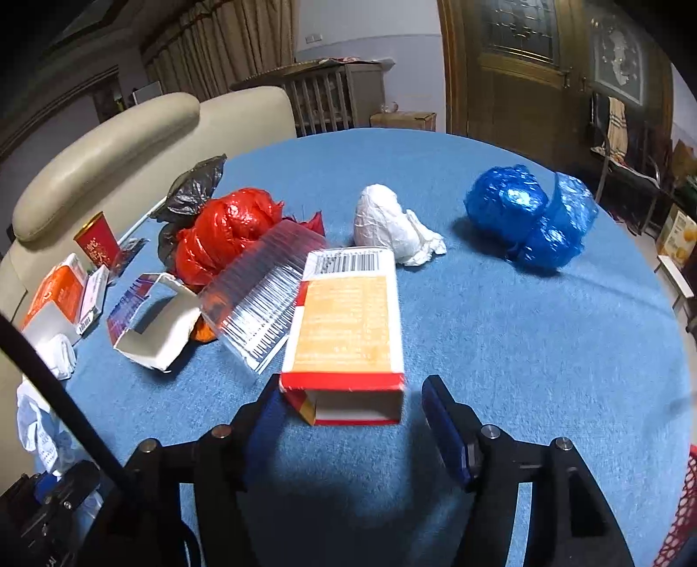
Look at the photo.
### Tell me how far into the scene the blue bag sits, measured from the camera. Measure in centimetres. Leave out the unit.
15.4

### Is an orange carton in the frame?
yes

